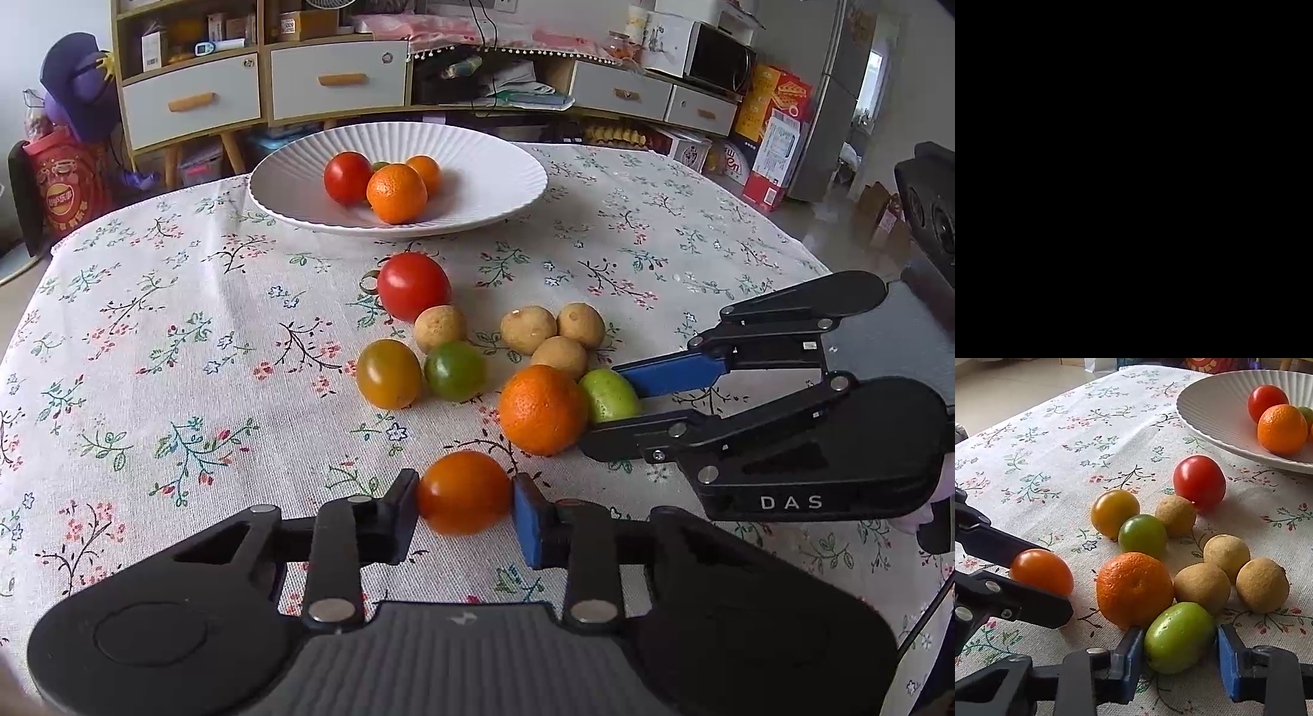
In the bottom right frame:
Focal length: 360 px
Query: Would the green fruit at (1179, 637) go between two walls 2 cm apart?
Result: Nope.
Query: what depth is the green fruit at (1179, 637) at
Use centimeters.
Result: 13.2
